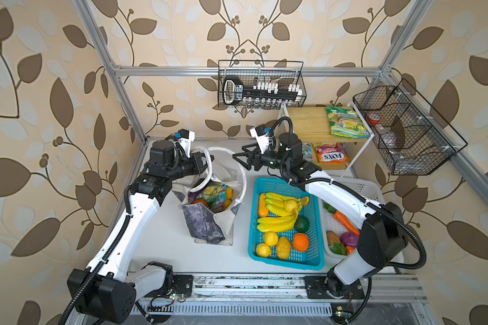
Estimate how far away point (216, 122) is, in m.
1.180
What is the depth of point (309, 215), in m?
0.873
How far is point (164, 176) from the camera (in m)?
0.561
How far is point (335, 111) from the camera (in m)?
0.840
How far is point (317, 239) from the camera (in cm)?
77.1
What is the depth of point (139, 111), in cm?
112.3
